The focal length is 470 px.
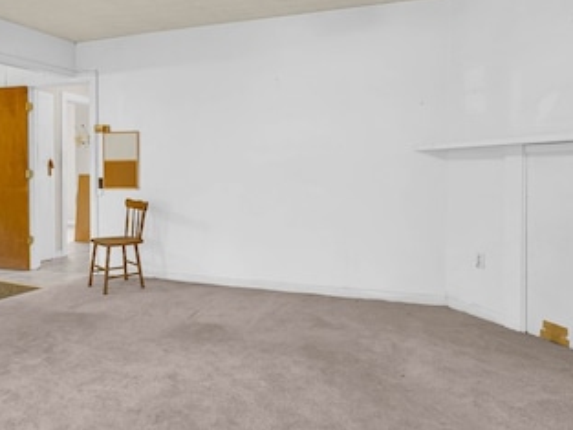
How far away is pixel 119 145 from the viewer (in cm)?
483

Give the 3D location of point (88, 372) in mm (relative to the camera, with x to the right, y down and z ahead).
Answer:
(-1118, 871, 2652)

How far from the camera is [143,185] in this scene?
15.8 ft

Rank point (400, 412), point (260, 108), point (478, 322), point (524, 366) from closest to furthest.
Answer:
point (400, 412), point (524, 366), point (478, 322), point (260, 108)

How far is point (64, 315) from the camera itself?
3645mm

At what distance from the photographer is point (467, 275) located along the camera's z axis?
12.5 ft

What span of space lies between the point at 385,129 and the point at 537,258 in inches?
59.4

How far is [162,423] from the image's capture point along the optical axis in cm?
214

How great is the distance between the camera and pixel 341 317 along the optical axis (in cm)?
369

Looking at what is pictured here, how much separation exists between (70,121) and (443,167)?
613cm

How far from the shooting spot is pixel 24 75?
506 centimetres

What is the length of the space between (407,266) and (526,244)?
3.24ft

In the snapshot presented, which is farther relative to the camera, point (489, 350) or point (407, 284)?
point (407, 284)

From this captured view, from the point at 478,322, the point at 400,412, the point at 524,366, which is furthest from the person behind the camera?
the point at 478,322

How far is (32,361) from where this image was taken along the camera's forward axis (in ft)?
9.13

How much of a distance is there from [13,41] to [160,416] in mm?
3770

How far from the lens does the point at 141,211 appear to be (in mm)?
4692

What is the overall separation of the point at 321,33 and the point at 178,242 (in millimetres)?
2433

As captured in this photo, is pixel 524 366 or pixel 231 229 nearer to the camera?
pixel 524 366

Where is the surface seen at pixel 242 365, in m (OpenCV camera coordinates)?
(-0.27, 0.86, 2.80)

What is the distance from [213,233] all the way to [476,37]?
284cm

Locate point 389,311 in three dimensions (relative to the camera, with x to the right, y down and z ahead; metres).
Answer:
(0.79, 0.74, 3.83)

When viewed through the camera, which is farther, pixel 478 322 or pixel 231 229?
pixel 231 229
